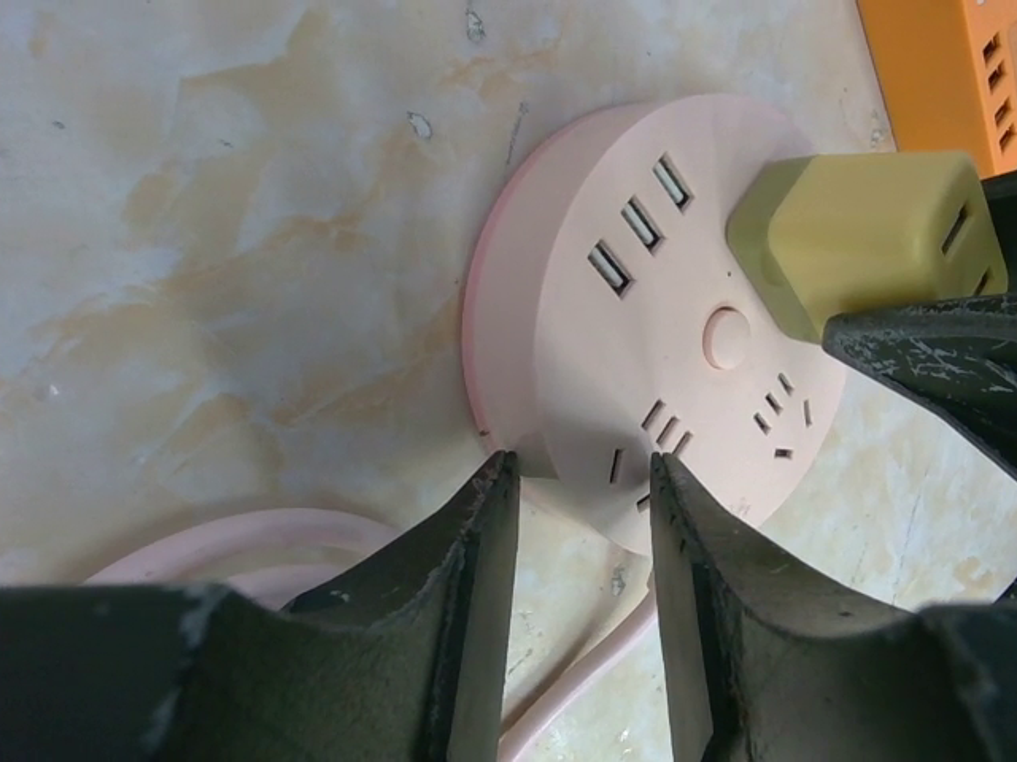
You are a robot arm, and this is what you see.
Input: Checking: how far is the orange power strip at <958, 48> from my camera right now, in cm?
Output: roughly 20.4 centimeters
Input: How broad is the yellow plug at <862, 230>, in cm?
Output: roughly 3.2 centimeters
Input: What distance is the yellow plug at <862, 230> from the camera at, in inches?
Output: roughly 5.0 inches
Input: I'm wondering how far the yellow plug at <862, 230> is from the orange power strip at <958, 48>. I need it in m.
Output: roughly 0.122 meters
